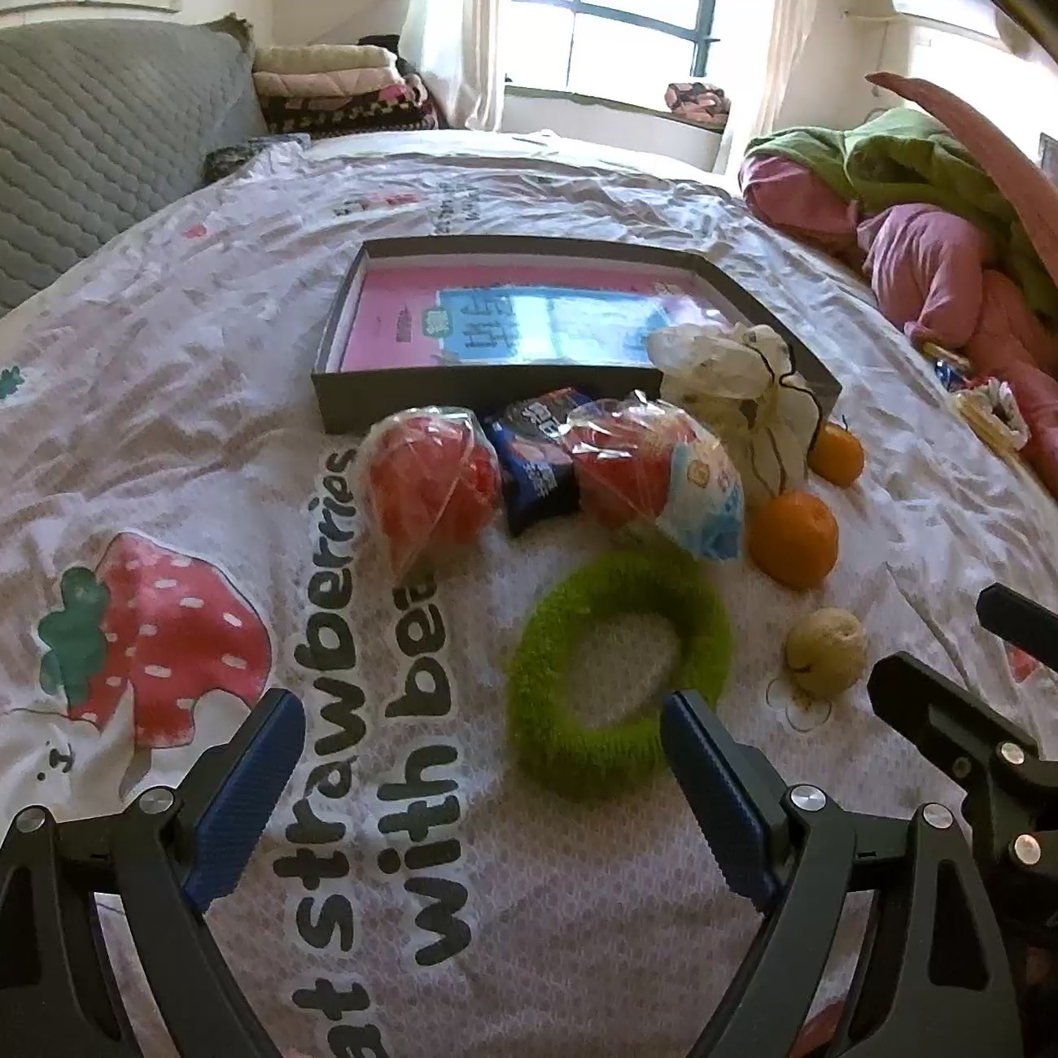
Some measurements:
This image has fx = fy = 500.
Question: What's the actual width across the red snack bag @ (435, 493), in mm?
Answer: roughly 46 mm

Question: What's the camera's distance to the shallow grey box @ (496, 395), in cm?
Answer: About 23.1 cm.

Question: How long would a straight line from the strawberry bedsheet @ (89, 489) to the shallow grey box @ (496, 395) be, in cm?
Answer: Around 22.3 cm.

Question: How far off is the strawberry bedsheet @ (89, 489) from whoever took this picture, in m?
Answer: 0.205 m from the camera.

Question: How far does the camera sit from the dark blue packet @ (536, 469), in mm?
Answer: I'd estimate 198 mm.

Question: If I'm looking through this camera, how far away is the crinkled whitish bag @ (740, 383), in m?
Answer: I'd estimate 0.184 m.

